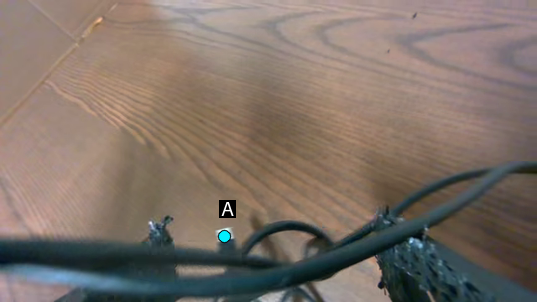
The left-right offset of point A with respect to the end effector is 4.3 centimetres to the left.
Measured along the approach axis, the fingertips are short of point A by 14.1 centimetres.
